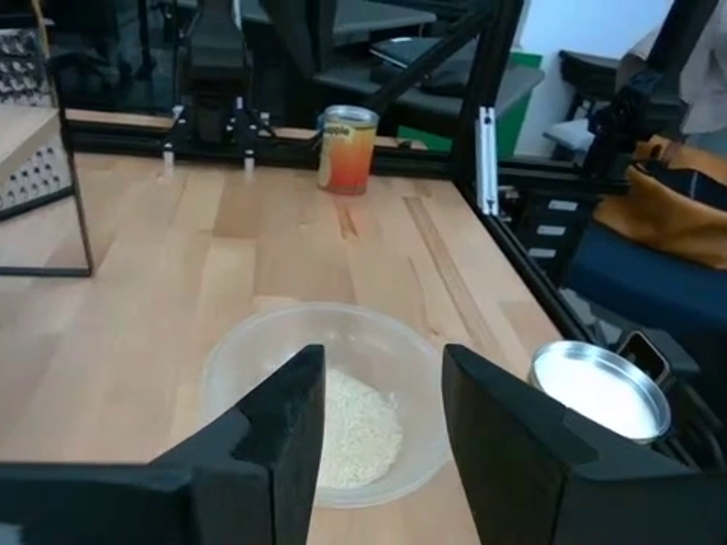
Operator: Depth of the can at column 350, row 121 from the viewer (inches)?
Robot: 23.1
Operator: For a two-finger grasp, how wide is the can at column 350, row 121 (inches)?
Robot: 2.4
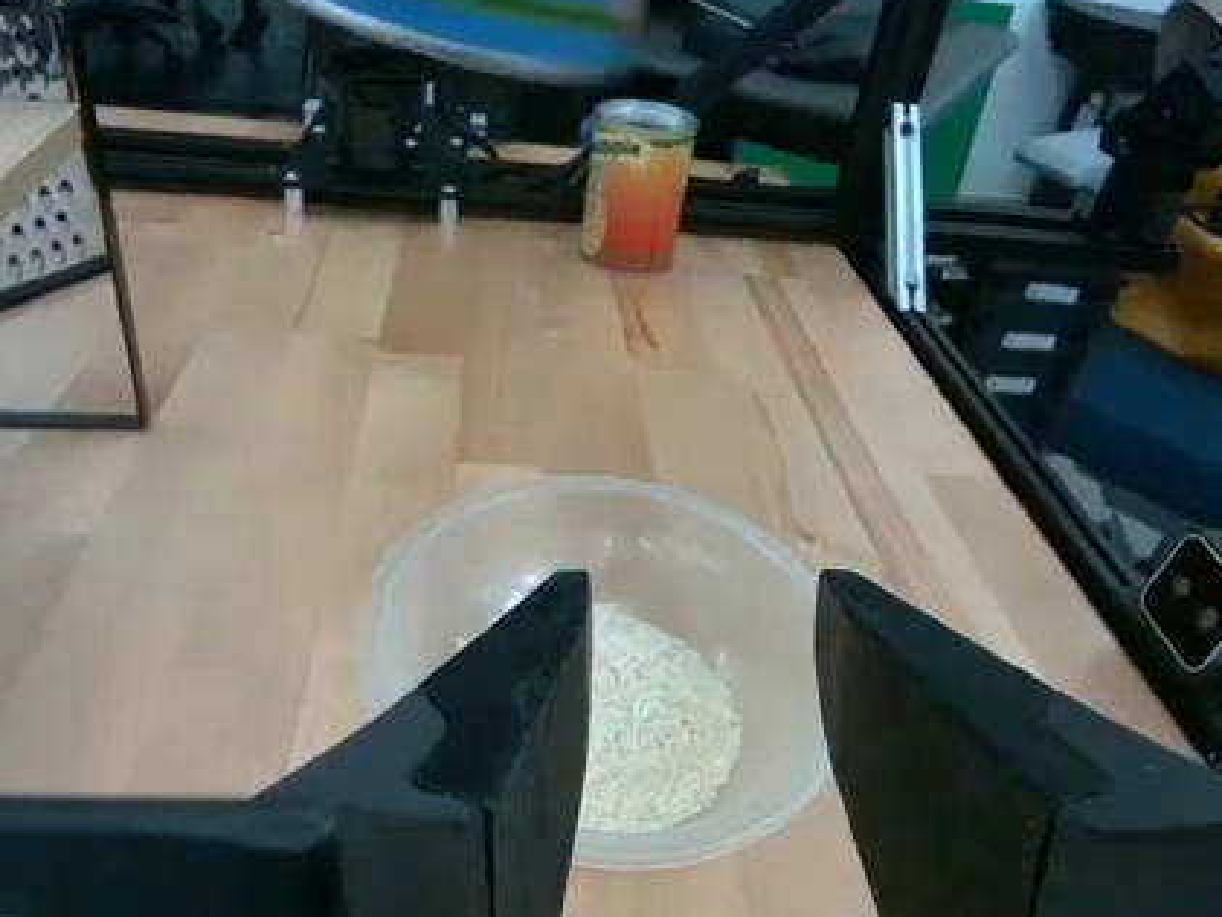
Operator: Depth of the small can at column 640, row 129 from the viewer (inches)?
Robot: 23.0
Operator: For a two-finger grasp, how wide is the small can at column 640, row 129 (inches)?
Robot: 2.4
